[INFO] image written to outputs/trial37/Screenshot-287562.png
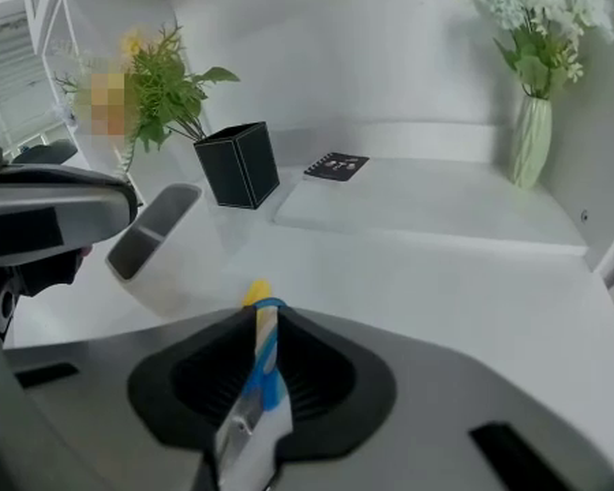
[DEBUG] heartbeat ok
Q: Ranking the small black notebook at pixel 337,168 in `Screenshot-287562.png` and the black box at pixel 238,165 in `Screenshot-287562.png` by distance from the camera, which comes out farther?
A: The small black notebook.
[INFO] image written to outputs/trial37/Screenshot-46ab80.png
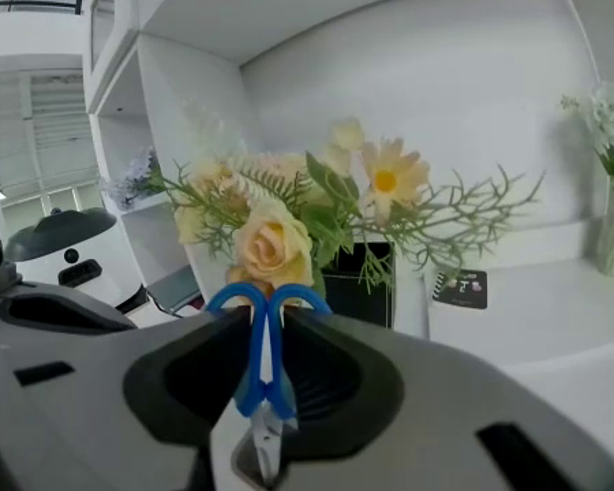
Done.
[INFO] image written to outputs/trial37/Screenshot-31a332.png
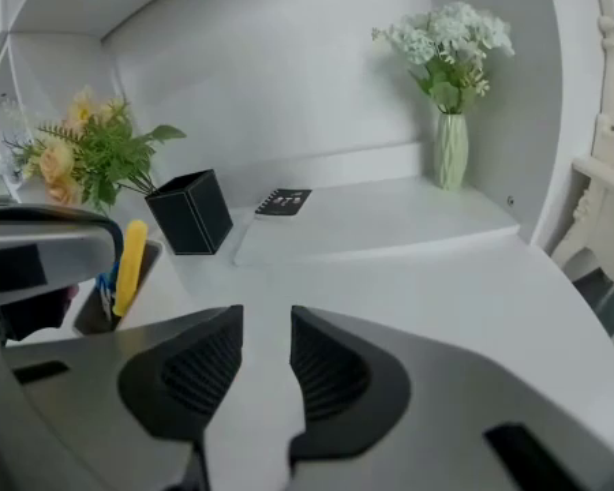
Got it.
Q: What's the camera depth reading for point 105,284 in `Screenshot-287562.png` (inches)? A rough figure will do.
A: About 9 in.
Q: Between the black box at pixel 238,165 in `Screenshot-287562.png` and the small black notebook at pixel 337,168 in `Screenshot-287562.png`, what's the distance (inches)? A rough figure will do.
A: About 6 in.
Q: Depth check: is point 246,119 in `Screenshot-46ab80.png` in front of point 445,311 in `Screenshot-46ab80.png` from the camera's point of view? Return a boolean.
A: False
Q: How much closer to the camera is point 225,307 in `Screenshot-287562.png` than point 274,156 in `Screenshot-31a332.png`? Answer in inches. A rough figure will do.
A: 8 in.
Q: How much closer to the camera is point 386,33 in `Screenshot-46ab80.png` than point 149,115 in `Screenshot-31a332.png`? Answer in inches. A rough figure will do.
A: 3 in.
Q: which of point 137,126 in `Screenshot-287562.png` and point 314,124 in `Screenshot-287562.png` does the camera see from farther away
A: Point 314,124 in `Screenshot-287562.png`.
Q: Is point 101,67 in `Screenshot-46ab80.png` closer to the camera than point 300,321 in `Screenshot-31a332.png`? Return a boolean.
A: False
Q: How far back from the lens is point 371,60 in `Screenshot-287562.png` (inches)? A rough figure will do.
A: About 10 in.
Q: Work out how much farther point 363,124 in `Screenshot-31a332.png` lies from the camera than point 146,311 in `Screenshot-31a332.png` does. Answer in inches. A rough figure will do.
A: About 7 in.
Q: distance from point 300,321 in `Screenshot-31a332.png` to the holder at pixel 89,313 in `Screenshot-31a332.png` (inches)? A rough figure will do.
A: About 9 in.
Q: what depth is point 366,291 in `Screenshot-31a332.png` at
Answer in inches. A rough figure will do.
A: About 9 in.
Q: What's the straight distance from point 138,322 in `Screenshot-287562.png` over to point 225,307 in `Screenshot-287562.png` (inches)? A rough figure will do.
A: About 4 in.
